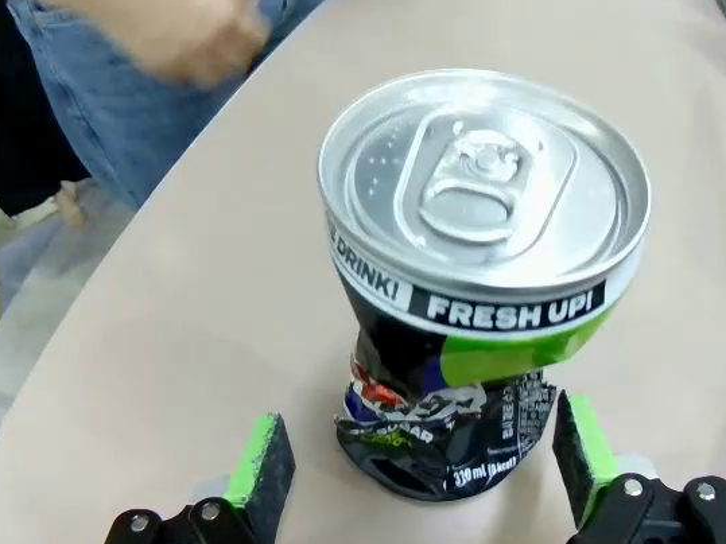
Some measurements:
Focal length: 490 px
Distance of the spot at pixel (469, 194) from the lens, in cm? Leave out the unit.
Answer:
7.1
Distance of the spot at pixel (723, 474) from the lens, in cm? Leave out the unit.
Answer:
15.5
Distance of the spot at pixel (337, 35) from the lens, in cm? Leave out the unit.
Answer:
30.5
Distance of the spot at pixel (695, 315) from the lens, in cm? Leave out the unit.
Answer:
19.3
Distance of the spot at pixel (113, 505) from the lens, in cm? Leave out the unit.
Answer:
15.9
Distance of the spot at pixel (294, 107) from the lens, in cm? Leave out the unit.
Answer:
26.7
